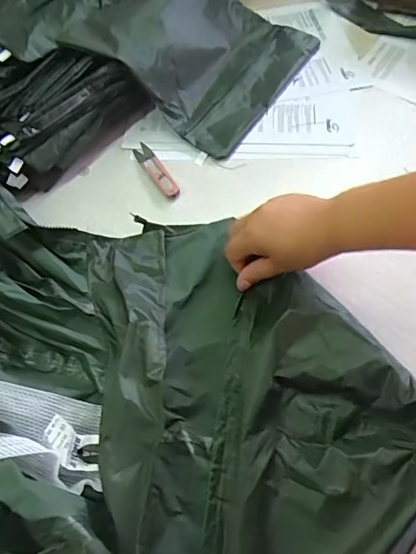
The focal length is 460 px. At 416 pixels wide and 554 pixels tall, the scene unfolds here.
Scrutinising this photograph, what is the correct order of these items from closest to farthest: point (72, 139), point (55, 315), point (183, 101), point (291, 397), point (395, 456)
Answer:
point (395, 456), point (291, 397), point (55, 315), point (72, 139), point (183, 101)

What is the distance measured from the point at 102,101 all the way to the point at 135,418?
38.3 cm

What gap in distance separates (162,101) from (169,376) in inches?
14.04

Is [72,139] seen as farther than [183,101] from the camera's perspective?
No

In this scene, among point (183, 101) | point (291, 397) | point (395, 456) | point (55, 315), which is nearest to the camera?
point (395, 456)

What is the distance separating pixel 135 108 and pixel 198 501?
46.7 centimetres

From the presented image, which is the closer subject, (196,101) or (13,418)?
(13,418)

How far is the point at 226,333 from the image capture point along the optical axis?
1.526 ft

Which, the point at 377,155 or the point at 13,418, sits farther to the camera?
the point at 377,155

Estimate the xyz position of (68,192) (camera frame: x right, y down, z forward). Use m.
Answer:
(-0.171, -0.104, 0.569)

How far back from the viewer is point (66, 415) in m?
0.420

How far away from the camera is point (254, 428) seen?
1.244ft

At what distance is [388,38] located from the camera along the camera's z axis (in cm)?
69.2

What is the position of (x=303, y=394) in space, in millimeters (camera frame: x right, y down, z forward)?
(86, 105, 414)

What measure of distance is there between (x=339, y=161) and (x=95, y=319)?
1.163 ft

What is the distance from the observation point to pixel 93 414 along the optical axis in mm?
423

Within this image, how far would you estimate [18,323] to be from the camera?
46.2 cm

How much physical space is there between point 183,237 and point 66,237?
0.128 m

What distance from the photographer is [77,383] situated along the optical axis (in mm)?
450

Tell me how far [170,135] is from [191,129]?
28mm

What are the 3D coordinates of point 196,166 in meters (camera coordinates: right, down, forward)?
(-0.014, -0.137, 0.577)

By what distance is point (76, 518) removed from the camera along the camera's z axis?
35.1 cm

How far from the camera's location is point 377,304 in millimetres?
476
